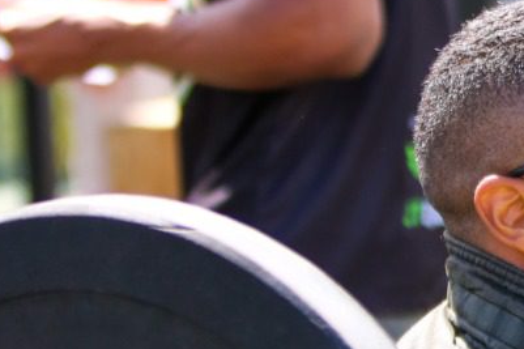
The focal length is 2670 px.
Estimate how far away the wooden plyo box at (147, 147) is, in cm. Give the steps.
Edge pixels: (143, 100), (143, 195)
True size: about 22.2 cm
Size in pixels = 195 - 100 = 95 px
Distance = focal length * true size / size in pixels = 2670 * 22.2 / 95 = 623.9 cm
